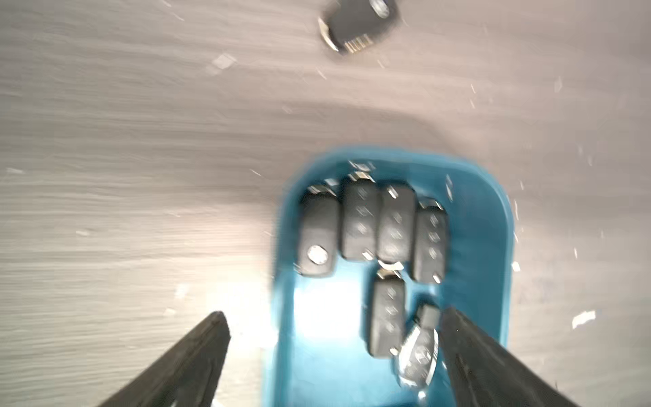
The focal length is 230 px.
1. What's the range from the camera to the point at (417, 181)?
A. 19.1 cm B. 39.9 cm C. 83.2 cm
A.
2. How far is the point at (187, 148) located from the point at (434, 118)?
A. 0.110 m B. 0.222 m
B.
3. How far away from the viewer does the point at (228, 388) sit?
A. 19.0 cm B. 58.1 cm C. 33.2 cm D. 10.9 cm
A.
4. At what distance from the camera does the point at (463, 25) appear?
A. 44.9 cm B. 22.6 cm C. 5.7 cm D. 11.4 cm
B.
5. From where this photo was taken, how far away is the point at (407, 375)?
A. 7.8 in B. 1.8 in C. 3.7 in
A.
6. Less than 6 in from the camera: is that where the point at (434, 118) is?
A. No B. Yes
A.
